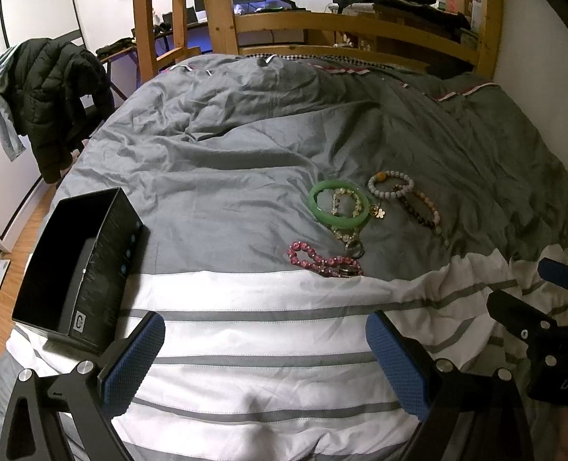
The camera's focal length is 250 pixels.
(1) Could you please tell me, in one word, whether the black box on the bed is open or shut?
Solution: Open
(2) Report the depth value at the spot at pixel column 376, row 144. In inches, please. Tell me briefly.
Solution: I'd say 14.3 inches.
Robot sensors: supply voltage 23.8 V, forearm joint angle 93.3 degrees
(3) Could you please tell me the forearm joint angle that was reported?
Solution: 93.3 degrees
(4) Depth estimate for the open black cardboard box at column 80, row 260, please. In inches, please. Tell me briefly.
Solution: Approximately 10.1 inches.
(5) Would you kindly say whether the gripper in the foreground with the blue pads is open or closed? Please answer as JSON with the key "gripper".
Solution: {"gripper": "open"}
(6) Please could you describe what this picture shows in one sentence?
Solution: A robot's gripper reaches over a bed with grey and striped bedding, where a black box lies on the left and several beaded bracelets and a green ring-shaped bangle lie near the middle.
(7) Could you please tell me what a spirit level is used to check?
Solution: Whether a surface is level or plumb
